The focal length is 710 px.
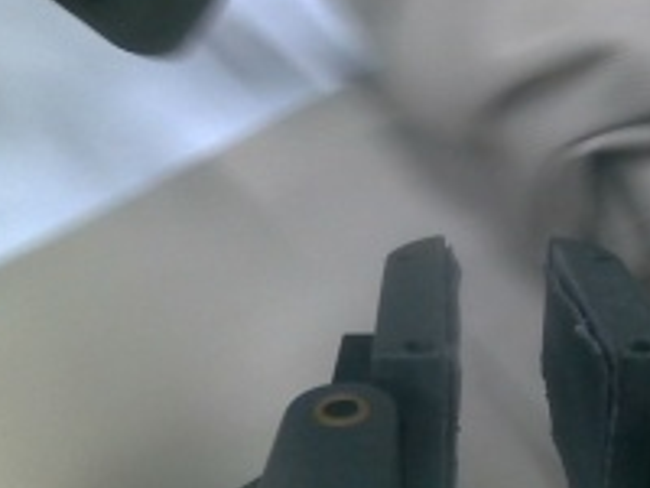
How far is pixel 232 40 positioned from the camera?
0.185 m

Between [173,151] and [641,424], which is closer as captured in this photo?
[641,424]

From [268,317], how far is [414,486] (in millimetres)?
77

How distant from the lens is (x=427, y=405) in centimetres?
7.2

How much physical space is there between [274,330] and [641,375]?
0.084 metres

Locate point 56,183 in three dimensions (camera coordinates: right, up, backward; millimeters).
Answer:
(-59, 14, -170)

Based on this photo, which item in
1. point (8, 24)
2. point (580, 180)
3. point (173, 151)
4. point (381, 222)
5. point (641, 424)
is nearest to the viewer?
point (641, 424)

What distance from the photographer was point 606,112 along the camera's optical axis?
119 millimetres

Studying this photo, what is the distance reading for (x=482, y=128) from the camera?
13.4 centimetres

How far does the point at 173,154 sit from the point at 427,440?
115 millimetres

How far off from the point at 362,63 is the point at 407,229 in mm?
53

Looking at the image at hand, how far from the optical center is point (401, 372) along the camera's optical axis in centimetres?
7.3

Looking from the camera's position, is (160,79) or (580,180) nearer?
(580,180)

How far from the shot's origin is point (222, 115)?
0.173 meters

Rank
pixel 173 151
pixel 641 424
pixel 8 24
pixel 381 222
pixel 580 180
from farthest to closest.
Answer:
1. pixel 8 24
2. pixel 173 151
3. pixel 381 222
4. pixel 580 180
5. pixel 641 424

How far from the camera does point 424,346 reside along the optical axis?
0.076 m

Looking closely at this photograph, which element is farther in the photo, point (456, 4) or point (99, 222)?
point (99, 222)

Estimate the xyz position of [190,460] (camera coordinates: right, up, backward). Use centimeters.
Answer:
(-2.4, -3.9, -13.2)

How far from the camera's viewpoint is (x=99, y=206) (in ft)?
0.541

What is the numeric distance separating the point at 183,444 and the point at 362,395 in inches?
2.91

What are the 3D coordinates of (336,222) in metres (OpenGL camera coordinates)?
(0.003, 0.004, -0.150)

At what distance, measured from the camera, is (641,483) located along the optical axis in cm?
6.9

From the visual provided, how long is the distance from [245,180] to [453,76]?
0.174 feet
